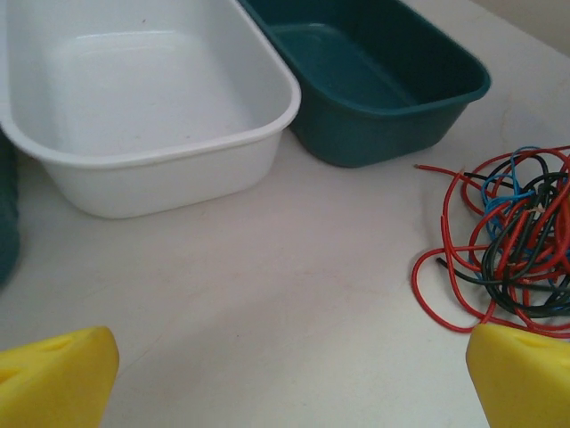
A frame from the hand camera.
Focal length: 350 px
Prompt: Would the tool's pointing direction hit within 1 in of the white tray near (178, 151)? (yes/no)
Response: no

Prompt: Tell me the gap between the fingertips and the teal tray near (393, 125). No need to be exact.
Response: I'd put it at 19 cm.

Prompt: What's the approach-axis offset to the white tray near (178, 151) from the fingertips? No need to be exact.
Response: 10 cm or so.

